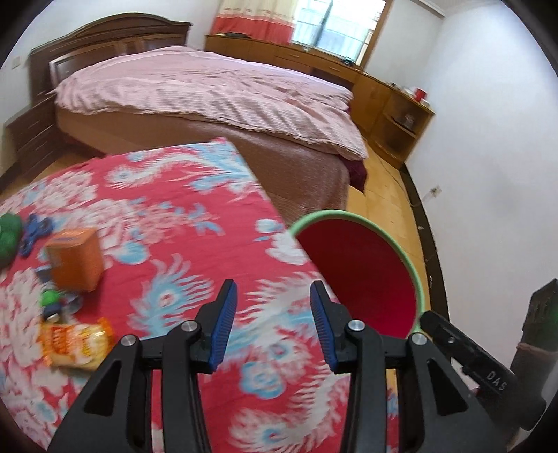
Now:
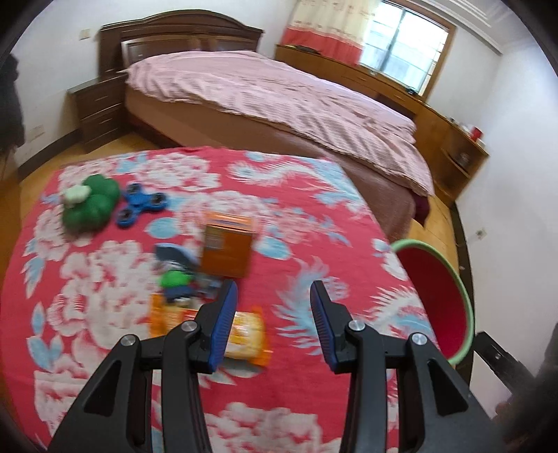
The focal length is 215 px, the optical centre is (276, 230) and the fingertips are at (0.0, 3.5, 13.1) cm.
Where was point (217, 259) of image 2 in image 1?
[64, 275]
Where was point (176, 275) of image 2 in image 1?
[49, 295]
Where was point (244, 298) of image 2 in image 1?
[101, 310]
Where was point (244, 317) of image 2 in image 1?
[91, 330]
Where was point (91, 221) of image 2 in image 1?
[4, 258]
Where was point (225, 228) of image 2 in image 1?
[57, 245]
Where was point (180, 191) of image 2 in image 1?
[64, 211]
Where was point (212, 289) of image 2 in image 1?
[75, 304]
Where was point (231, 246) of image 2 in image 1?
[66, 262]
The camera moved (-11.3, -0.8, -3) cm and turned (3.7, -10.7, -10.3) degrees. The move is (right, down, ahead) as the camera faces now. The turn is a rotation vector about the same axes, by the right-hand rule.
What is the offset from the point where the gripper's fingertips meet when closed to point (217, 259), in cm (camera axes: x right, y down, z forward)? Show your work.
Same point in image 1: (64, 275)
Lens distortion: too large to triangulate
Depth by eye: about 16.7 cm
Right of the camera: about -4.8 cm
Down from the camera: about 2.3 cm
Offset = (right, down, depth) - fingertips = (-4.8, 2.3, 16.7) - (0.0, 3.5, 13.1) = (-4.8, -1.2, 3.6) cm
Would closing now pinch that exact spot? no
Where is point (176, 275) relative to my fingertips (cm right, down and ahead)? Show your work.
Same point in image 1: (49, 295)
Lens distortion: too large to triangulate
Depth by eye: about 17.1 cm
Right of the camera: about -8.8 cm
Down from the camera: about 4.0 cm
Offset = (right, down, depth) - fingertips = (-8.8, 4.0, 17.1) - (0.0, 3.5, 13.1) = (-8.8, 0.5, 4.0) cm
Would closing now pinch that exact spot? no
